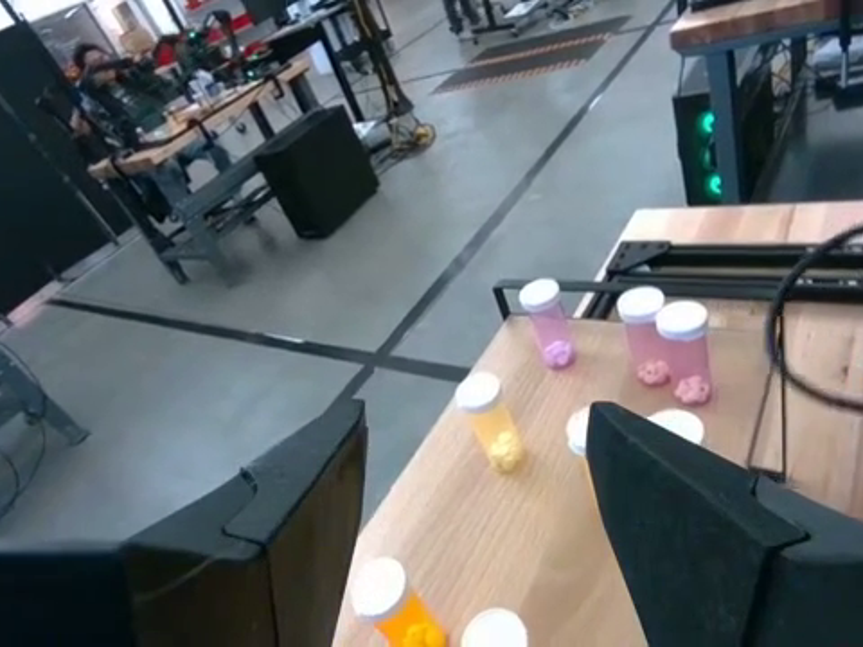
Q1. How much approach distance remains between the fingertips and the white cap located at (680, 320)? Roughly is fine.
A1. 8 inches or so.

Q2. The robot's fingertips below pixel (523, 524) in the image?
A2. Nope.

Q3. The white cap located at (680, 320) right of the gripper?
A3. Yep.

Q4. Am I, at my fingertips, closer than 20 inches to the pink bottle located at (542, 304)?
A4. Yep.

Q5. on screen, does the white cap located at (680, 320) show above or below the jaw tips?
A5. In the image, the white cap located at (680, 320) is above the jaw tips.

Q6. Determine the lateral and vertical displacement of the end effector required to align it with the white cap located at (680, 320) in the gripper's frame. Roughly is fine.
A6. The gripper should go 5 inches to the right and 2 inches down.

